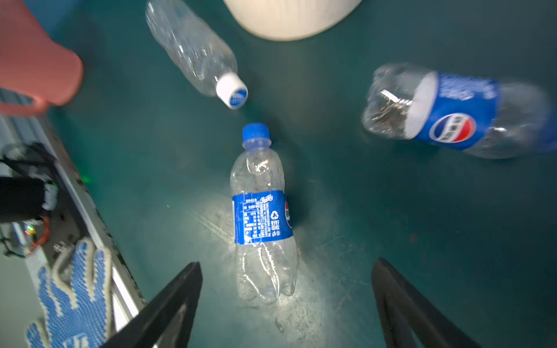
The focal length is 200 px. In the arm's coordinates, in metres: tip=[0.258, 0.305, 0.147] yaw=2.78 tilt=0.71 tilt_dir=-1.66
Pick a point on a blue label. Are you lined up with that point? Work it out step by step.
Blue label: at (452, 114)
Where the gripper would land, going straight down: (310, 240)
Offset right in the image ≈ 0.119 m
Offset up in the image ≈ 0.100 m
Image right, in the arm's axes = (cos(yaw), sin(yaw)) = (cos(2.78), sin(2.78)) = (-0.935, 0.354)
Image up, in the arm's axes = (-sin(yaw), cos(yaw)) = (-0.354, -0.935)
Move = offset right * image right + offset up * image up = 0.119 * (-0.935, 0.354) + 0.100 * (-0.354, -0.935) = (-0.147, -0.051) m
Goal = tip + move = (0.258, 0.305) + (-0.147, -0.051) = (0.111, 0.254) m
Distance to move = sqrt((-0.147)^2 + (-0.051)^2) = 0.156 m
Lined up (within 0.02 m)? 0.156 >= 0.02, so no
